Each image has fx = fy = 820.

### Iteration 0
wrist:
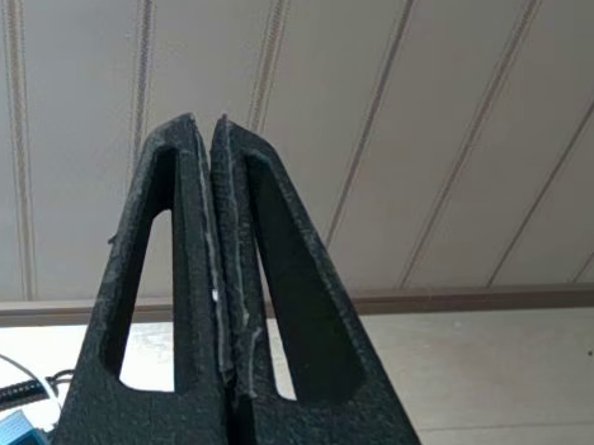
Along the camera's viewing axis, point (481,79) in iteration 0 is 31 inches out.

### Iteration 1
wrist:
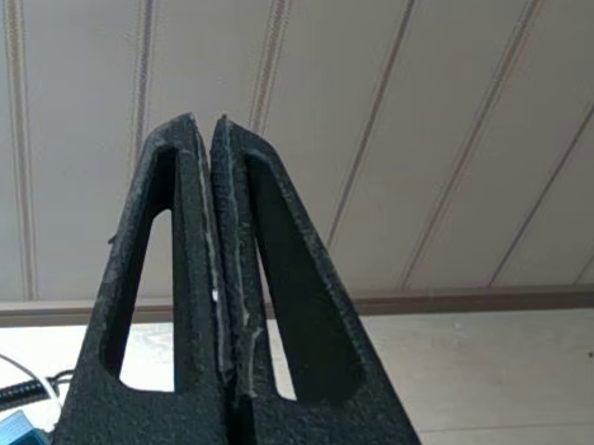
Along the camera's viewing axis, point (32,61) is 28 inches out.

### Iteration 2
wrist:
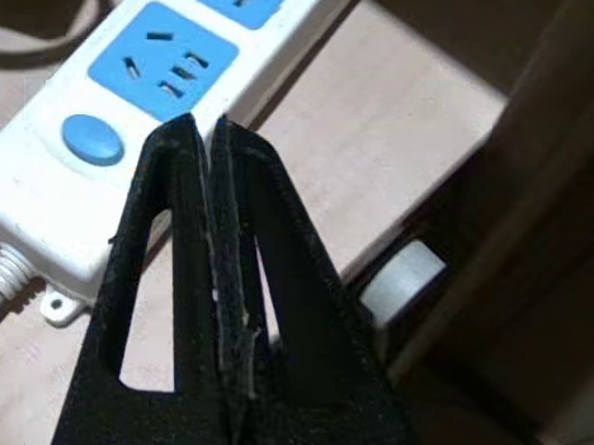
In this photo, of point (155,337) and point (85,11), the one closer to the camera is point (155,337).
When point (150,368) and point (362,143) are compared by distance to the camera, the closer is point (150,368).
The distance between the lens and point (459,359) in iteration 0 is 39 inches.

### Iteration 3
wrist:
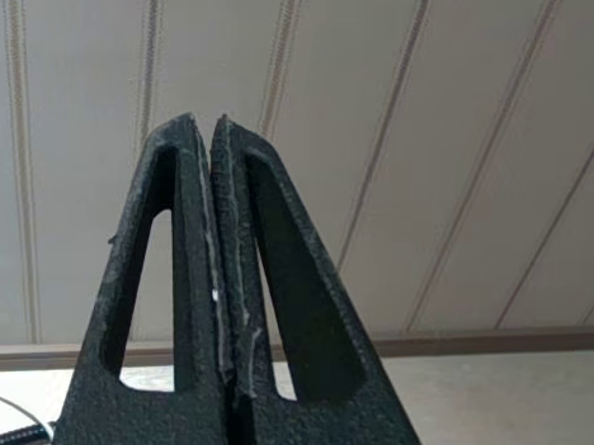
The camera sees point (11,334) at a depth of 39 inches.
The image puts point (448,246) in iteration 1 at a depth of 39 inches.
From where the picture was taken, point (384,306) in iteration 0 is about 40 inches away.
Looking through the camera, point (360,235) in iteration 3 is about 36 inches away.
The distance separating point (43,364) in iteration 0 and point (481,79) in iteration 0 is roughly 24 inches.
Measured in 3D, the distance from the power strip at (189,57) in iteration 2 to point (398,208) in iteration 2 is 3 inches.
